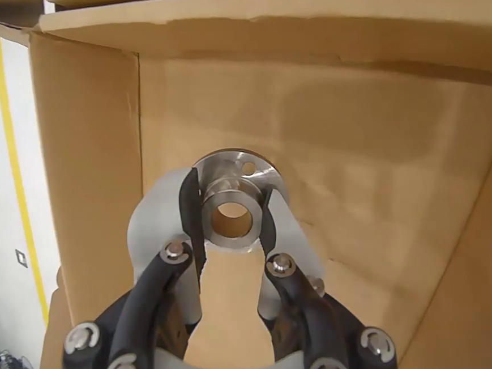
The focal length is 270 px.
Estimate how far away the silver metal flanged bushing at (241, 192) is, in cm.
13.2
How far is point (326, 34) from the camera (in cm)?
9.1
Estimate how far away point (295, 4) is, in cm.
7.4
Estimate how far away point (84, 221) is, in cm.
19.1
